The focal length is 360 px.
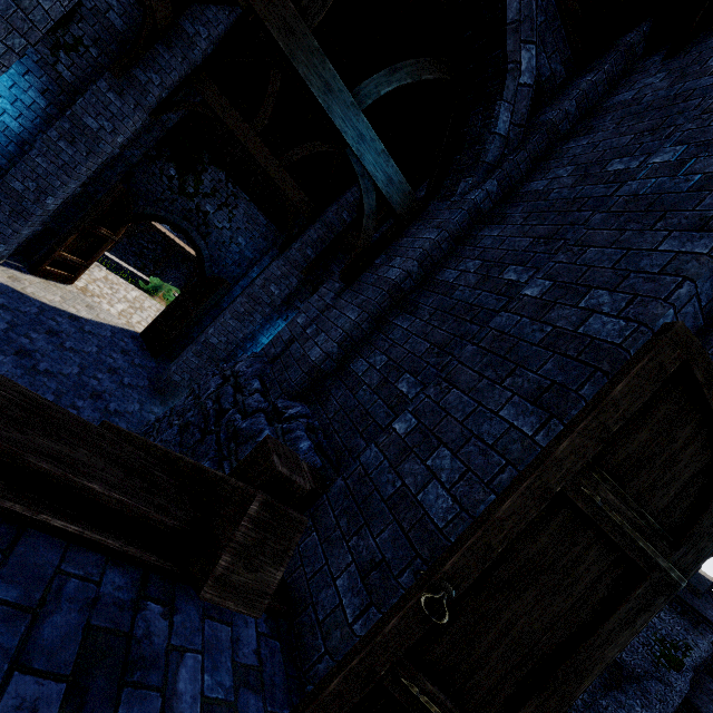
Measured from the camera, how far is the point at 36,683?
1.19 meters

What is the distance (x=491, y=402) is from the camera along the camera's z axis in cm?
238

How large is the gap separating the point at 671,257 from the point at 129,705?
3509 millimetres

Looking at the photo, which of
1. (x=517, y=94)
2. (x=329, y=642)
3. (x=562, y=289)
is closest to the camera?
(x=329, y=642)

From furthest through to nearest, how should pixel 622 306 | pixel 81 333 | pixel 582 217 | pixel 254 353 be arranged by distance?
1. pixel 81 333
2. pixel 254 353
3. pixel 582 217
4. pixel 622 306

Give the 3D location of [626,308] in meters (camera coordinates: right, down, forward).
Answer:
(1.66, -0.30, 2.19)

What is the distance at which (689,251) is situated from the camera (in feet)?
7.10

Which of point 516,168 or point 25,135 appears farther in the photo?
point 25,135

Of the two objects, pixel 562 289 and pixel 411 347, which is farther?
pixel 411 347

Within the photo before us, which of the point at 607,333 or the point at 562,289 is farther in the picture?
the point at 562,289

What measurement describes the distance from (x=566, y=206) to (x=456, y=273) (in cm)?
127

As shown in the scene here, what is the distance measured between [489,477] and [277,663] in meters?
1.59

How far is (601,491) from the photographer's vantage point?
5.20 ft

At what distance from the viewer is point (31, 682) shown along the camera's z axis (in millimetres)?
1183

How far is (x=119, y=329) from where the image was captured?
11484 millimetres

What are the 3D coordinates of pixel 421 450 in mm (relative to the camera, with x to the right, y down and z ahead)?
(457, 660, 2500)

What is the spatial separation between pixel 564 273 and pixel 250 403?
3.68 m

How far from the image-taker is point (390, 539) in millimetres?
2209

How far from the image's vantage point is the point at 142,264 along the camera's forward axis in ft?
101

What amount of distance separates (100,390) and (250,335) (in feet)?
13.1

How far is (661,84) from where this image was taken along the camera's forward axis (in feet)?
13.3

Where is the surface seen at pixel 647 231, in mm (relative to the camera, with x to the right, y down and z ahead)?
(2013, -866, 2463)

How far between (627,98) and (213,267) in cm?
1171
